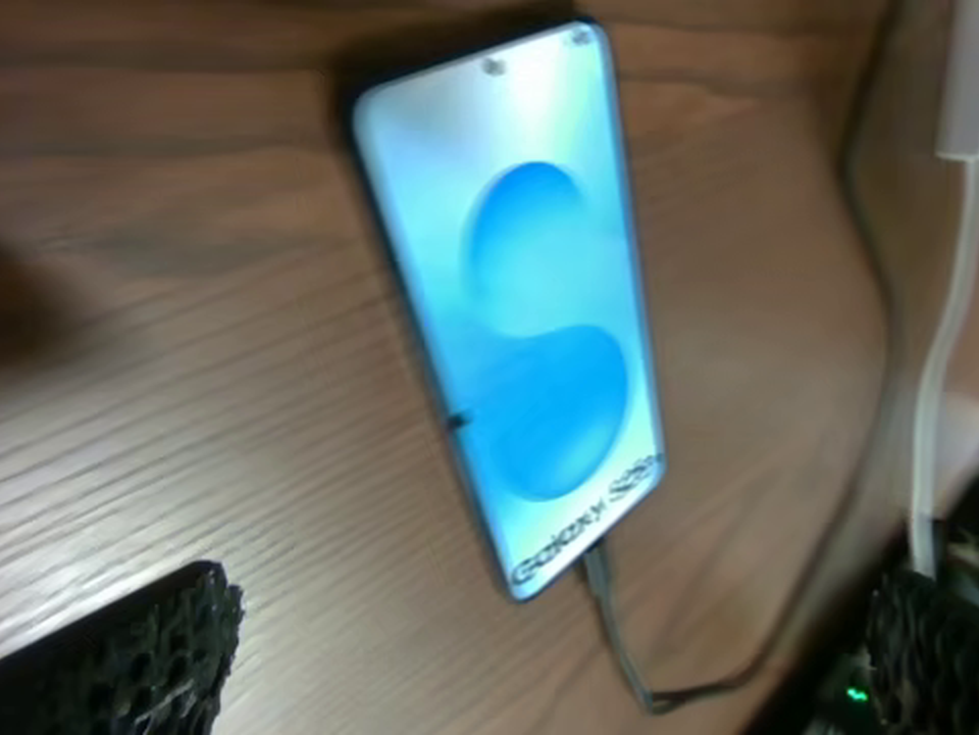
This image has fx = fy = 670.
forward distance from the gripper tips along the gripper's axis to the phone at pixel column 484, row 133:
3.5 in.
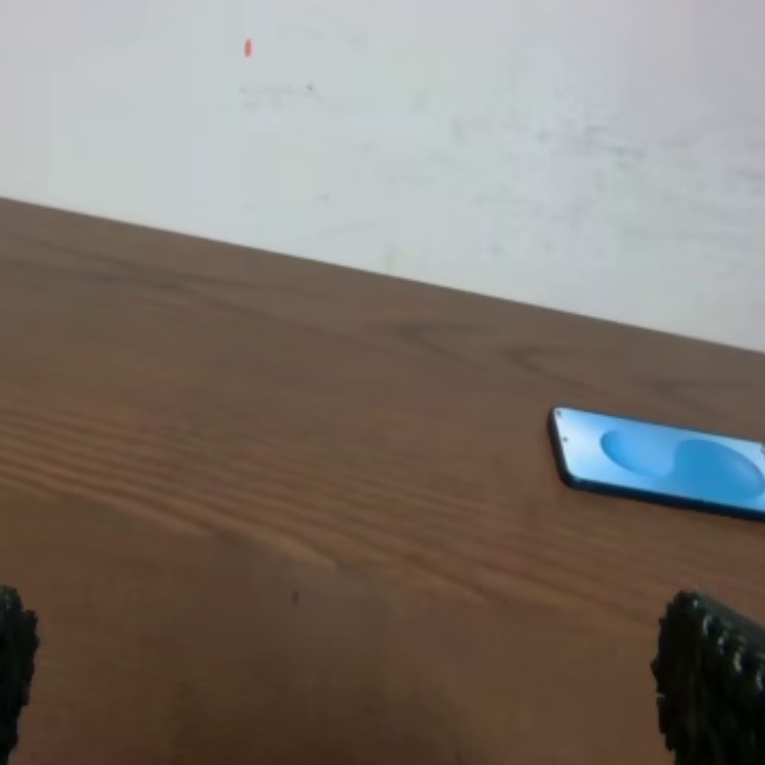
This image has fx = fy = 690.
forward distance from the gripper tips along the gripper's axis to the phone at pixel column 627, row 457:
11.0 in.
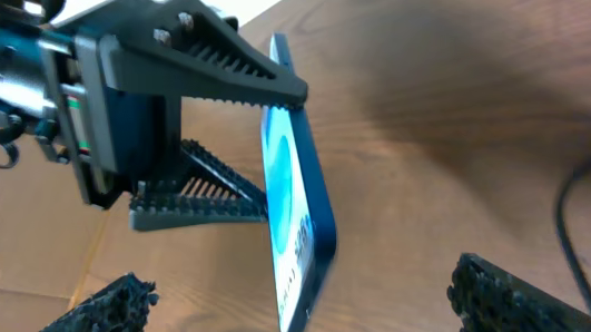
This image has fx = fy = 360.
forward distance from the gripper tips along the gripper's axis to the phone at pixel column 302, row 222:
1.0 in.
